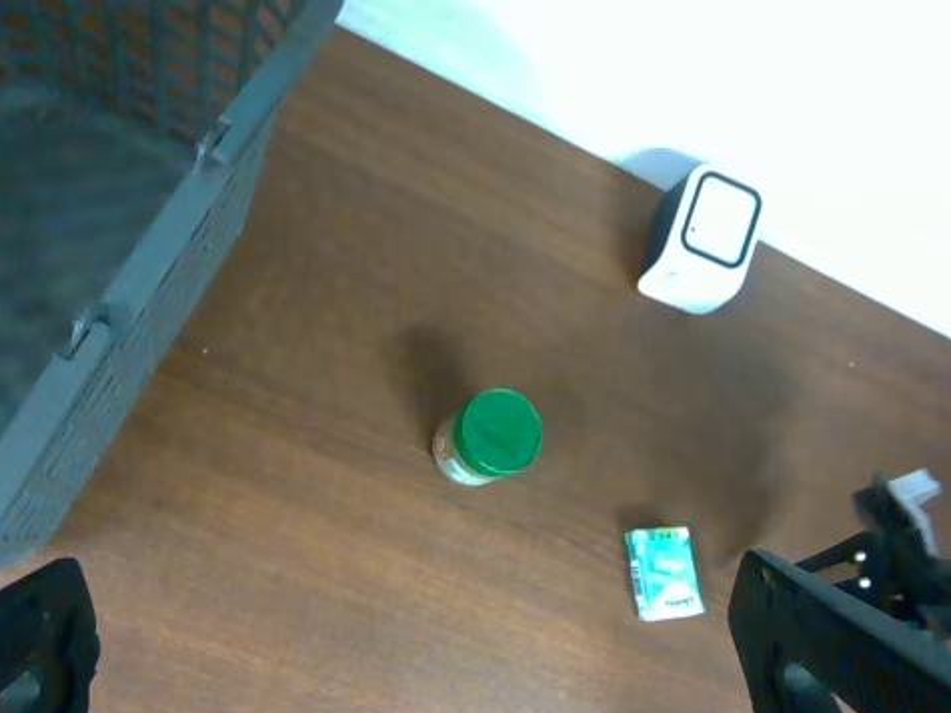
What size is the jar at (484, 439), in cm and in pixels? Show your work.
Actual size ≈ 9.6 cm
Edges: (437, 464), (537, 413)
Apparent size = √((537 - 437)² + (464 - 413)²) = 112 px
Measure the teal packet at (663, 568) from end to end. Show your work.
Actual size ≈ 7.5 cm
Edges: (657, 530), (671, 617)
Apparent size = √((671 - 657)² + (617 - 530)²) = 88 px
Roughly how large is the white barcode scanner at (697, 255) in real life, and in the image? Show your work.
Actual size ≈ 13.8 cm
Edges: (682, 308), (721, 173)
Apparent size = √((721 - 682)² + (308 - 173)²) = 141 px
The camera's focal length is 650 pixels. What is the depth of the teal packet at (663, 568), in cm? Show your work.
Depth = focal length × actual size / apparent size = 650 × 7.5 / 88 = 55.4 cm
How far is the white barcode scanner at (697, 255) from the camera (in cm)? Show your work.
Depth = focal length × actual size / apparent size = 650 × 13.8 / 141 = 63.6 cm
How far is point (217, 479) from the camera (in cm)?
51.7
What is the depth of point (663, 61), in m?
0.61
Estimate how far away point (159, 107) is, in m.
0.54
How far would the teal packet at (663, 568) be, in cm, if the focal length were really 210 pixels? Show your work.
Depth = focal length × actual size / apparent size = 210 × 7.5 / 88 = 17.9 cm
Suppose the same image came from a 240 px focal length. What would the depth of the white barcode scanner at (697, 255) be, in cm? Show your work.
Depth = focal length × actual size / apparent size = 240 × 13.8 / 141 = 23.5 cm
